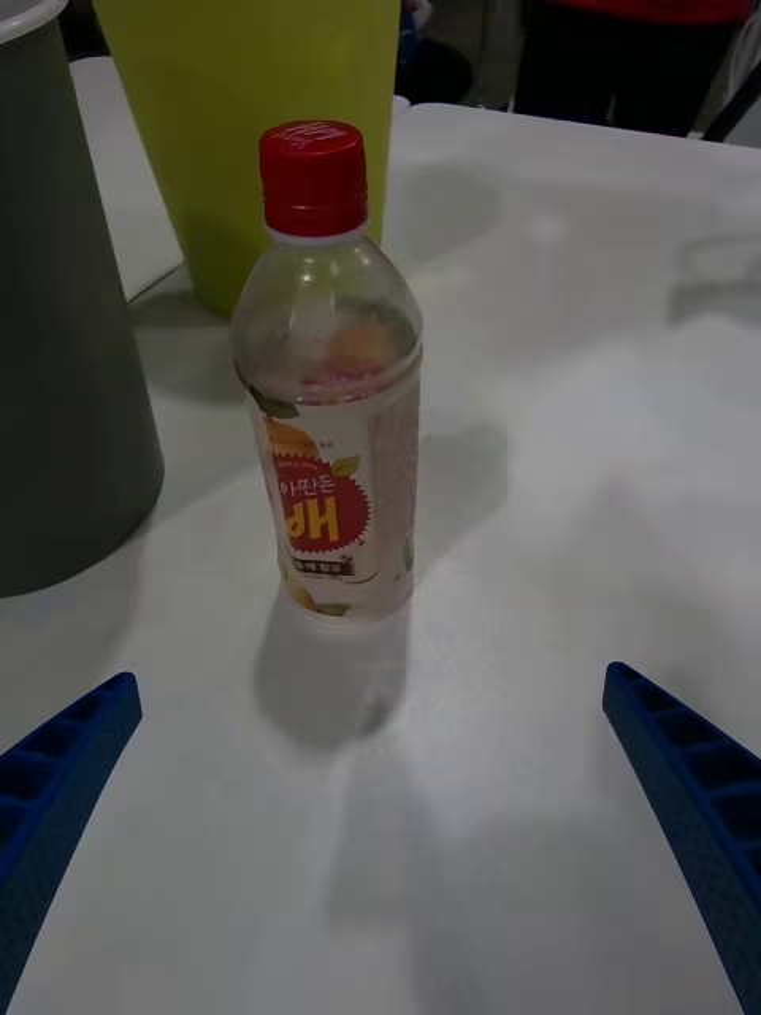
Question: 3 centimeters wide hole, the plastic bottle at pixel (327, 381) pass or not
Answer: Nope

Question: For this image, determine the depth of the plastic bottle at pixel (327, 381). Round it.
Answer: About 20 centimeters

